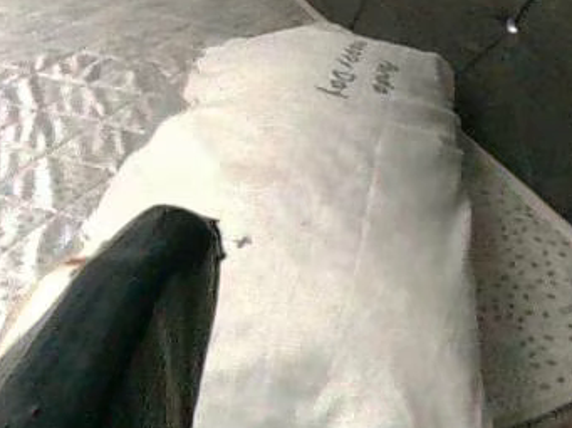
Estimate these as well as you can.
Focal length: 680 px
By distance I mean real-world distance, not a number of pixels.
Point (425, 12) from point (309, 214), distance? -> approx. 50.3 centimetres
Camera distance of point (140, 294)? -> approx. 7.7 centimetres
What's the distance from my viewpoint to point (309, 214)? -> approx. 49.9 centimetres
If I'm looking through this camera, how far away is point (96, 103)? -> approx. 95.5 centimetres
